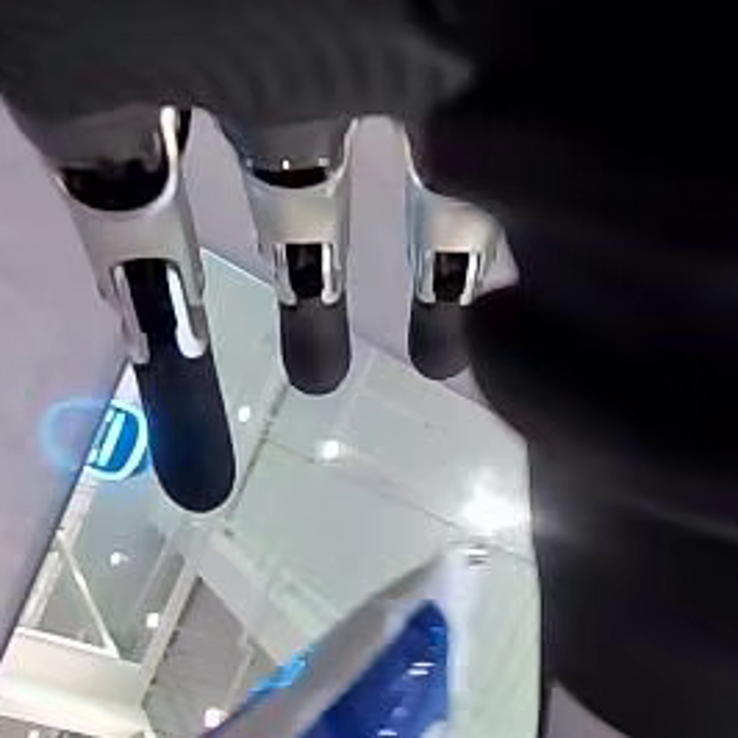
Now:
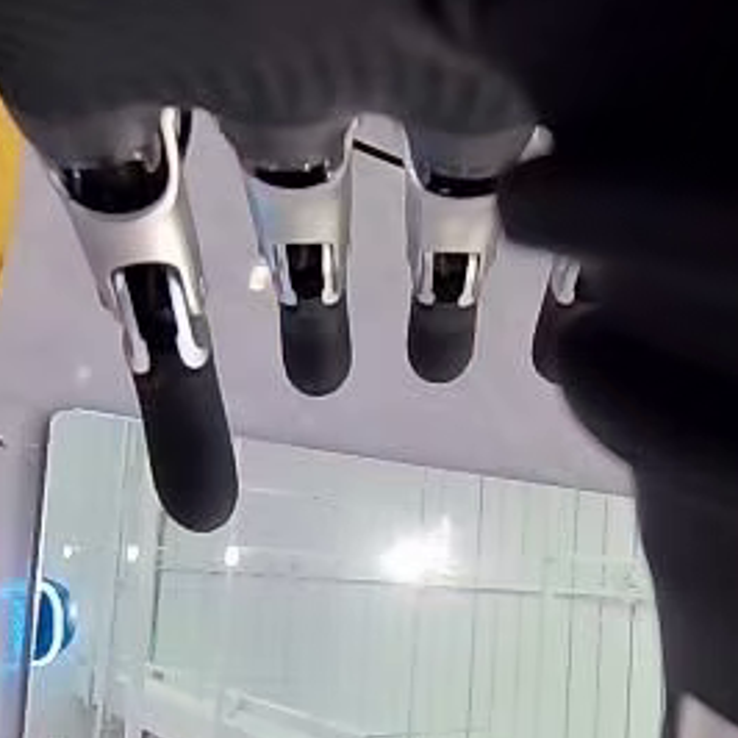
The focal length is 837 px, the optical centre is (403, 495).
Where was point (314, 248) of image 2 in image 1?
on the gripper
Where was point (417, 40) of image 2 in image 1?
on the gripper
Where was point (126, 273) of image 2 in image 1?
on the gripper
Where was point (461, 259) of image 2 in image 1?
on the gripper
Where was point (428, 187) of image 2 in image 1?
on the gripper
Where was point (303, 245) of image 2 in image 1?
on the gripper
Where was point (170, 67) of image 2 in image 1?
on the gripper
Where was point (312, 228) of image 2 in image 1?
on the gripper
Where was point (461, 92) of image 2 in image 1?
on the gripper
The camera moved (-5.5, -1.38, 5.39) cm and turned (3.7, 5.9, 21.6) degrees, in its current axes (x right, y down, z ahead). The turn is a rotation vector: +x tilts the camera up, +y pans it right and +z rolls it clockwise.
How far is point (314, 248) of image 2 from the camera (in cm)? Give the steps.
Match in image 1: it moves with the camera, so can't triangulate
Depth by eye: about 16.1 cm
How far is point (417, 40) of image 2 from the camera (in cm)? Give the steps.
Match in image 1: it moves with the camera, so can't triangulate
Depth by eye: about 7.1 cm
